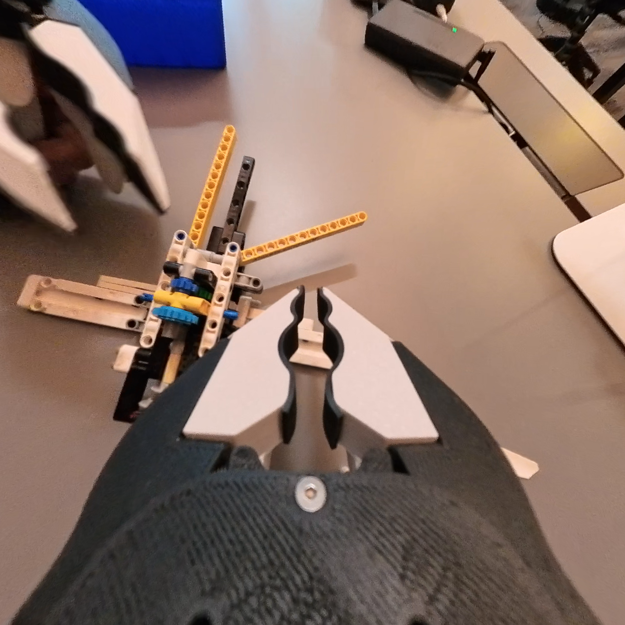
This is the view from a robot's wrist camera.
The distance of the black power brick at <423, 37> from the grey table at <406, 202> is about 22 cm.
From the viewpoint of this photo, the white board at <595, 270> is 25 cm away.
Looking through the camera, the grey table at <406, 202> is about 25 cm away.
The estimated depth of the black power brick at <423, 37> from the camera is 30 cm.
